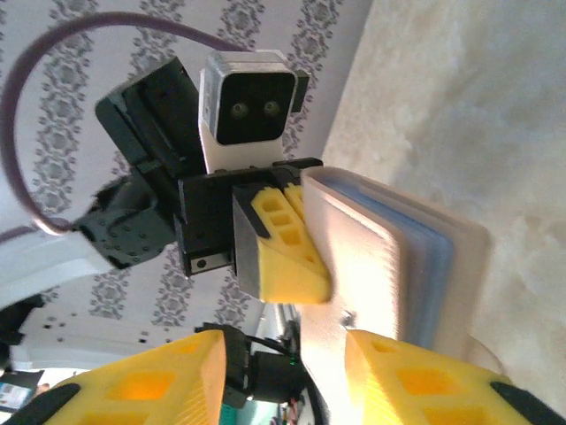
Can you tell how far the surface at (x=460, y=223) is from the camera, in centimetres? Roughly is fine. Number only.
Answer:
10
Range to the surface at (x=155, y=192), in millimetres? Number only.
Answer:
271
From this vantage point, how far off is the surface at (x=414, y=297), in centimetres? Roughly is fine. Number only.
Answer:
10
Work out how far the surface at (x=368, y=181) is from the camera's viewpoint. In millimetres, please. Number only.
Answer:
142
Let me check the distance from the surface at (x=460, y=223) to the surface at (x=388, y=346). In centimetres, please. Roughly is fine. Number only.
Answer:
4
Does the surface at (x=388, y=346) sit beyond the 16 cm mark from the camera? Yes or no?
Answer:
no
